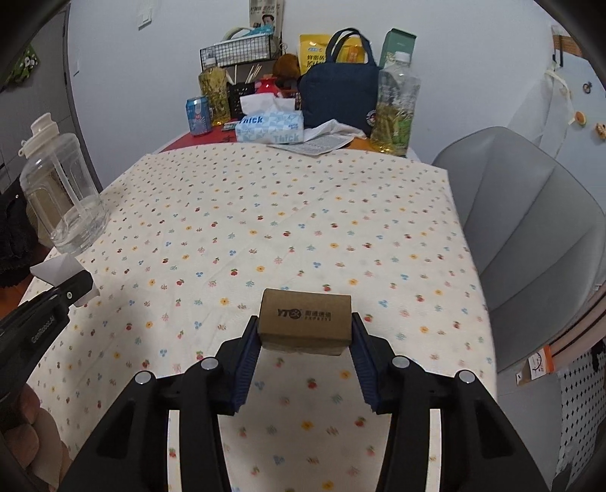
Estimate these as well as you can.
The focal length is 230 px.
Measured in 3D, the distance from point (158, 203) to point (257, 444) is 34 centimeters.
Measured in 3D, the distance from point (260, 423) to point (107, 261) is 27 centimeters.
Measured in 3D, the distance from point (472, 124) to point (474, 329) is 90 centimeters.
Point (472, 124) lies at roughly 62 centimeters from the camera.
